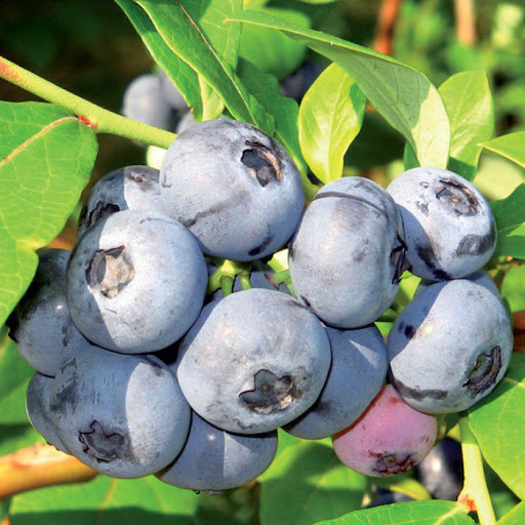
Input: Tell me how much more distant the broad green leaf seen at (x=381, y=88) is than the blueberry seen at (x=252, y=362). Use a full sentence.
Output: Along the viewing axis, the broad green leaf seen at (x=381, y=88) lies beyond the blueberry seen at (x=252, y=362) by 0.8 inches.
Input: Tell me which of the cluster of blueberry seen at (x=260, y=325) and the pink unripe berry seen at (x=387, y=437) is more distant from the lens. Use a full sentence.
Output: Between the cluster of blueberry seen at (x=260, y=325) and the pink unripe berry seen at (x=387, y=437), the object deeper in the scene is the pink unripe berry.
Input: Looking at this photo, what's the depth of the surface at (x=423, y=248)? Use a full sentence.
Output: The distance between the camera and the surface at (x=423, y=248) comes out to 5.8 inches.
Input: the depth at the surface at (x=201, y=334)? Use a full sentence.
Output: The distance from the camera to the surface at (x=201, y=334) is 5.4 inches.
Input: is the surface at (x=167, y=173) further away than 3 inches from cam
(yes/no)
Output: yes
